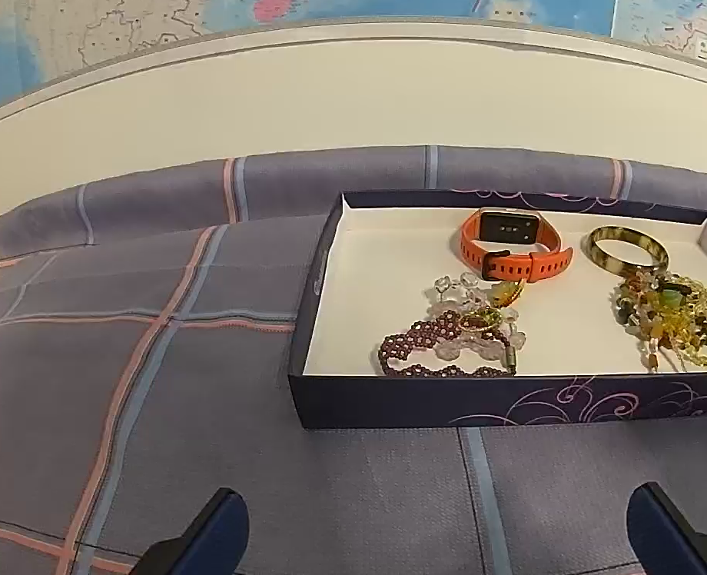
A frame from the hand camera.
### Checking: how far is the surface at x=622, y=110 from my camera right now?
35.2 centimeters

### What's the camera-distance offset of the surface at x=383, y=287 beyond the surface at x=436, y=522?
12.4 centimeters

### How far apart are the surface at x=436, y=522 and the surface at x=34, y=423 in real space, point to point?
21.5 centimeters

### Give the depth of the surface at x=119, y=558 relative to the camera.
14.8 centimeters

